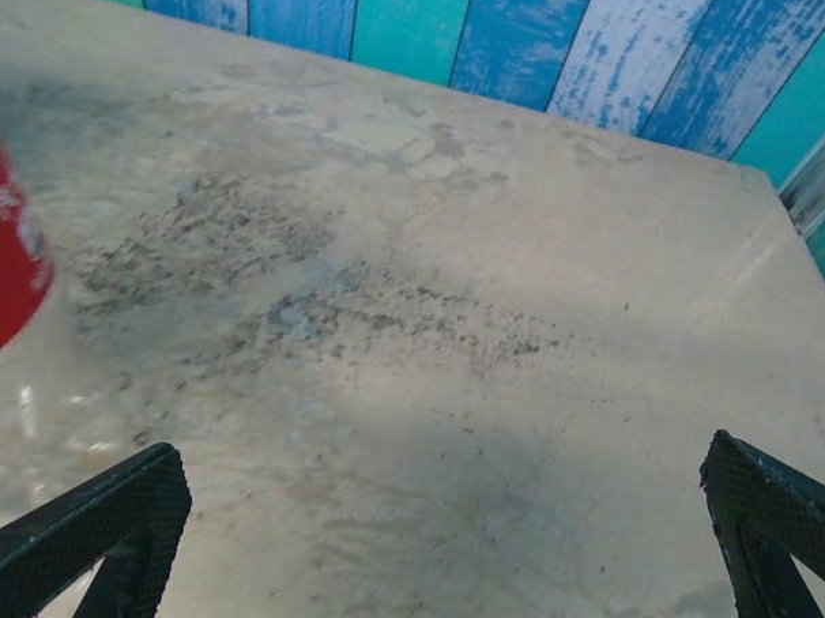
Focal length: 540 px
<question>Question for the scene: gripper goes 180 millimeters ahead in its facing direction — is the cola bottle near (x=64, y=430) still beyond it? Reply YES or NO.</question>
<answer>NO</answer>
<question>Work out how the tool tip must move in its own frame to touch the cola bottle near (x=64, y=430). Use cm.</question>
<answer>left: 15.9 centimeters, down: 8.3 centimeters, forward: 9.7 centimeters</answer>
